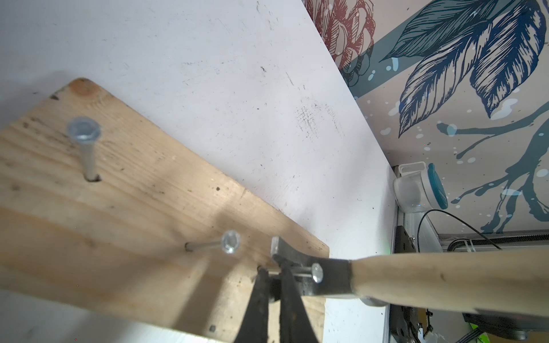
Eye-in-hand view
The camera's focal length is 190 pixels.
[request] What translation, sideways and vertical only, points the jaws at the wooden block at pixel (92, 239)?
[reply] 7.2 cm to the left; 3.0 cm up.
